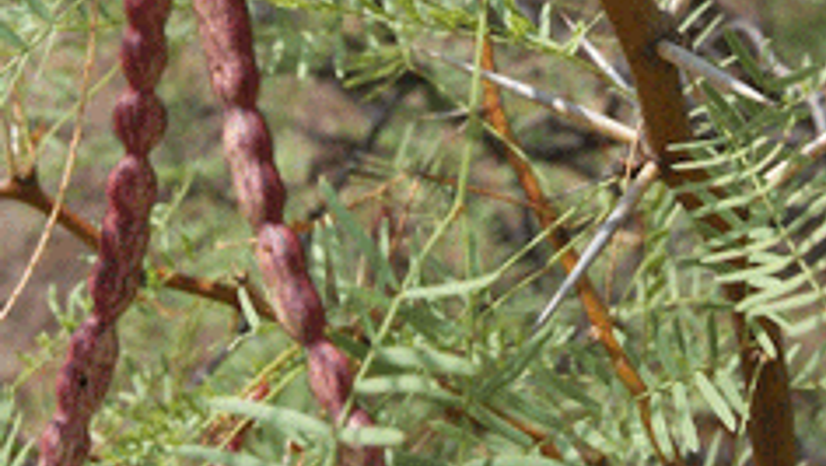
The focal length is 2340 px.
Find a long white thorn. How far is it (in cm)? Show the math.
Position in the image: (547, 99)
Edge pixels: (425, 54), (635, 138)
Apparent size = sqrt((635 - 425)**2 + (138 - 54)**2) = 226 px
Physical size ~ 4.6 cm
Distance from the camera = focal length * physical size / apparent size = 2340 * 4.6 / 226 = 47.6 cm
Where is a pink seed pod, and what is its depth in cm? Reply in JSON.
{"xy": [113, 233], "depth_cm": 37.9}
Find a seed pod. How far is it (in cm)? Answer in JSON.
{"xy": [267, 180], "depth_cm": 37.1}
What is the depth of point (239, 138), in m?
0.369
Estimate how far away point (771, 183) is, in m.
0.438
